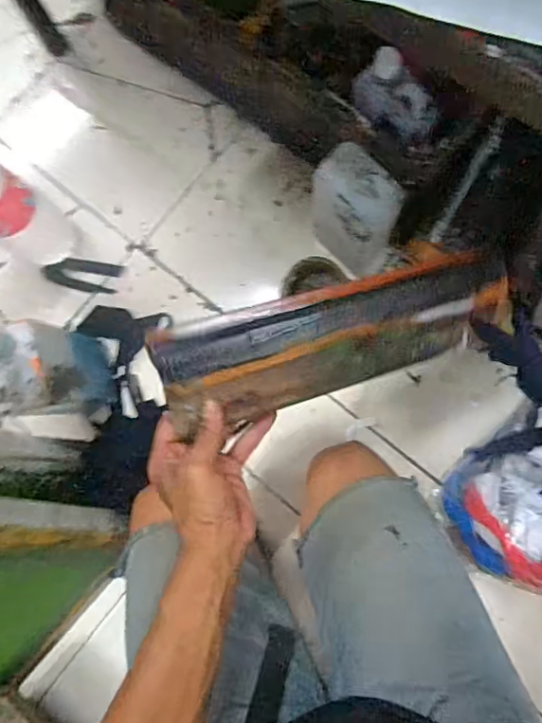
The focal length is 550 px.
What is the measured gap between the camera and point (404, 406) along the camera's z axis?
753 mm

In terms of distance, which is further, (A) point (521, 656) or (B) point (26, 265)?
(B) point (26, 265)

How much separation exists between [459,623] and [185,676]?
265 millimetres

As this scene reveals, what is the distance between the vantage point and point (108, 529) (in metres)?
0.672

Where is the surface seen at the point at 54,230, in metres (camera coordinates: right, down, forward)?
(-0.309, -0.190, 0.812)

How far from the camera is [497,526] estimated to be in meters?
0.572

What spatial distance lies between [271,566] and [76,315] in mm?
437

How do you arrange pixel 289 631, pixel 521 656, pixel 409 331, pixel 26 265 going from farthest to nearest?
pixel 26 265 > pixel 521 656 > pixel 289 631 > pixel 409 331

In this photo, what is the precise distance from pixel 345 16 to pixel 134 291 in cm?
44.7

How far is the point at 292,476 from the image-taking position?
762mm

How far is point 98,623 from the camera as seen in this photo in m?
0.745

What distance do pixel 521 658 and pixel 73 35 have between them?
3.586 ft

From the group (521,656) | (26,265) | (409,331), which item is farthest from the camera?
(26,265)

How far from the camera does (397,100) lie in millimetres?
585

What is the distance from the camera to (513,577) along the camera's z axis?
0.575m

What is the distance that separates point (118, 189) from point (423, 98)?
460 mm

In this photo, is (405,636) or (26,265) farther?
(26,265)

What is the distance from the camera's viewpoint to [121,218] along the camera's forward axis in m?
0.813

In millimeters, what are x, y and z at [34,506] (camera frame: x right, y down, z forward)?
(-233, 144, 575)

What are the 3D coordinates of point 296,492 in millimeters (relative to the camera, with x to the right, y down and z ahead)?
(37, 180, 763)

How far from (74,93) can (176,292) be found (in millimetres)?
356

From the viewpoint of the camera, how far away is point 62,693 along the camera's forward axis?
28.78 inches

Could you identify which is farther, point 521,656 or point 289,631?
point 521,656
